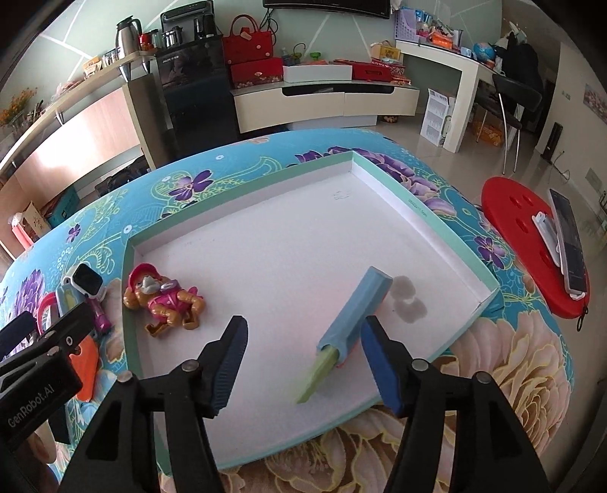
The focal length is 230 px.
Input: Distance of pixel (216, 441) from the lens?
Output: roughly 121 millimeters
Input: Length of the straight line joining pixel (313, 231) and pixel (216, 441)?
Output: roughly 205 millimeters
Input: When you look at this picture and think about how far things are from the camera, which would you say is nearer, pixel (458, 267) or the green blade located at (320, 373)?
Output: the green blade located at (320, 373)
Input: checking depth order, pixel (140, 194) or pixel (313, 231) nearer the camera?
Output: pixel (313, 231)
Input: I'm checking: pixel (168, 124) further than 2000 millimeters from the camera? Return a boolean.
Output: false
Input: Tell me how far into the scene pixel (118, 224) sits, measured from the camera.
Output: roughly 256 millimeters
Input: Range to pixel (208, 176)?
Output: roughly 298 millimeters
